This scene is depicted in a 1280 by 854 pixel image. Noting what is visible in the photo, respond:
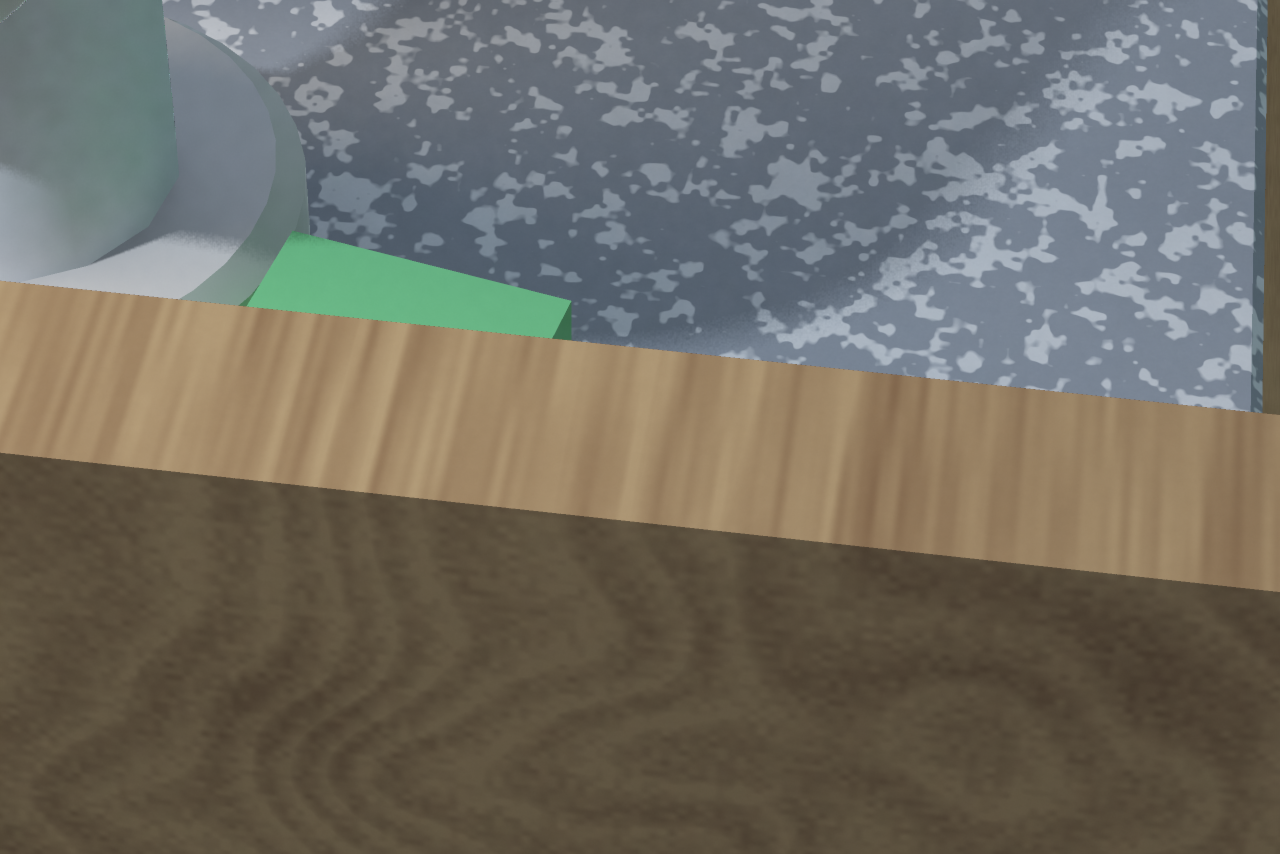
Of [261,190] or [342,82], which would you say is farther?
[342,82]

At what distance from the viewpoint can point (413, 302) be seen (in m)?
0.476

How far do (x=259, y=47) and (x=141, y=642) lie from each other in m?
0.281

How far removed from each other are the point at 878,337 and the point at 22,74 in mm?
140

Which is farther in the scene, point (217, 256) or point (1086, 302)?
point (1086, 302)

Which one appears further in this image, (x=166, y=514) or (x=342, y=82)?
(x=342, y=82)

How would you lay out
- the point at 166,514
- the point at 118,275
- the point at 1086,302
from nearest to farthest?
the point at 166,514 → the point at 118,275 → the point at 1086,302

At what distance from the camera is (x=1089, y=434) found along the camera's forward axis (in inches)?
11.61

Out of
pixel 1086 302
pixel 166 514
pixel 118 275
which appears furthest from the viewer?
pixel 1086 302

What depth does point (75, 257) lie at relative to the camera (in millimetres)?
486

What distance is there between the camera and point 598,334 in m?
0.530

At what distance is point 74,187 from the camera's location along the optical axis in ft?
1.565

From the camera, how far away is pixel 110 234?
0.488 metres

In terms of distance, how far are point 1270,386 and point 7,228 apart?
1.242 m

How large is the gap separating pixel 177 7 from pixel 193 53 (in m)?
0.064

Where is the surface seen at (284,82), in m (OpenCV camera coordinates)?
(-0.057, -0.056, 0.569)

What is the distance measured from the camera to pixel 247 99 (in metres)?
0.513

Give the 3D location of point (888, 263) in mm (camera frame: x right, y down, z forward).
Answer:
(38, -25, 542)

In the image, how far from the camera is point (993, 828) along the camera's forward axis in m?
0.310

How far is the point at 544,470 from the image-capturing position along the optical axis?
0.291 meters

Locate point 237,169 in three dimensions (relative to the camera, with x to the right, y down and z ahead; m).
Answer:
(-0.057, -0.037, 0.502)

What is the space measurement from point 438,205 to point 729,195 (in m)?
0.046

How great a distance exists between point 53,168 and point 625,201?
0.356 feet
